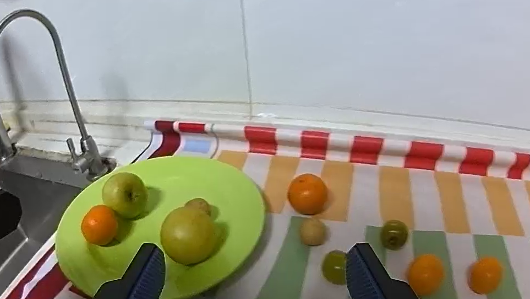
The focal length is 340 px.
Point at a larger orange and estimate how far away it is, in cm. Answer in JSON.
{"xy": [307, 194], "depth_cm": 33.3}
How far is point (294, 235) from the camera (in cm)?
32.2
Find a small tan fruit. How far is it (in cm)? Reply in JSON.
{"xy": [312, 231], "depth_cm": 30.1}
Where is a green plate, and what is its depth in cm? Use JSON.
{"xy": [197, 281], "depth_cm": 26.1}
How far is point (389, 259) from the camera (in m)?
0.284
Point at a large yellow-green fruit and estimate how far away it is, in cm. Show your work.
Pixel: (189, 235)
Endpoints: (168, 213), (209, 258)
Span in the image = √((209 − 168)² + (258 − 213)²) = 61 px
True span ≈ 5.2 cm
Distance from the camera = focal length × true span ÷ span in the image = 340 × 5.2 ÷ 61 = 29.0 cm
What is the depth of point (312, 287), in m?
0.269
